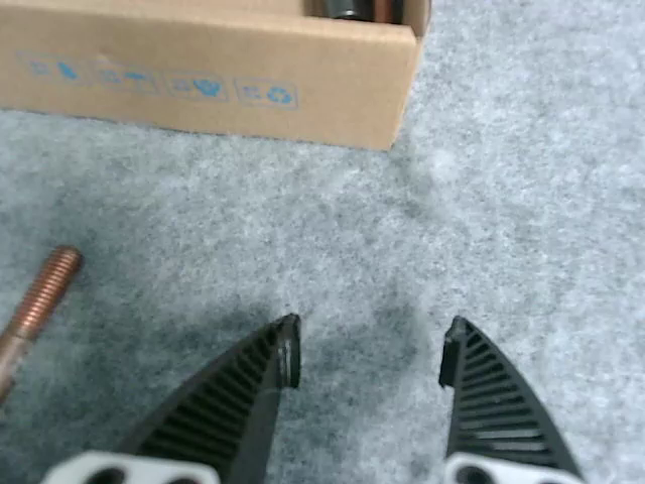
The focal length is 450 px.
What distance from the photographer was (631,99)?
0.173m

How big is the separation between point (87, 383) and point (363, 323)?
0.270 ft

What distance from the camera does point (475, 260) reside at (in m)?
0.148

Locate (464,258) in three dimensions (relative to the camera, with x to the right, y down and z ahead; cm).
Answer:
(4.2, 0.5, 14.8)

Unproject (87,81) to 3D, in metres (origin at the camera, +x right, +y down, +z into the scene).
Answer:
(-0.079, -0.052, 0.146)

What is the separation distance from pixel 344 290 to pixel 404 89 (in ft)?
0.208

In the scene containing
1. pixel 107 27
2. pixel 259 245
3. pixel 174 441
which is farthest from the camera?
pixel 259 245

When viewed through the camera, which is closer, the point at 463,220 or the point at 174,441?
the point at 174,441

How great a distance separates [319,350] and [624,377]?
0.090m

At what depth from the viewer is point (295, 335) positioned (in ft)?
0.384

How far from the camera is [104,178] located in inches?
6.17

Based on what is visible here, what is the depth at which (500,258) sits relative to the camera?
0.485 ft

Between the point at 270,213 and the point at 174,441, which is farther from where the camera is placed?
the point at 270,213

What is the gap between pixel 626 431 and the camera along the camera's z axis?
0.129m

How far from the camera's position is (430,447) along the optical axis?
12.7 centimetres

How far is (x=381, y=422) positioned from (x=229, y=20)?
117mm

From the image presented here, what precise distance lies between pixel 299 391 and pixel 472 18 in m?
0.161

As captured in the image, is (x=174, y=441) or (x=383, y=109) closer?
(x=174, y=441)

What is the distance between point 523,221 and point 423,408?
2.78 inches

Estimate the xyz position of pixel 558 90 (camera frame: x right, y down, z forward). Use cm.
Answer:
(8.6, -5.8, 17.5)

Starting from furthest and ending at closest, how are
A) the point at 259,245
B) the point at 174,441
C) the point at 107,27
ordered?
the point at 259,245, the point at 107,27, the point at 174,441

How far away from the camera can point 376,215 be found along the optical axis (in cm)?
15.3

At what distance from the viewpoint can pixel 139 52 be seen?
0.431ft
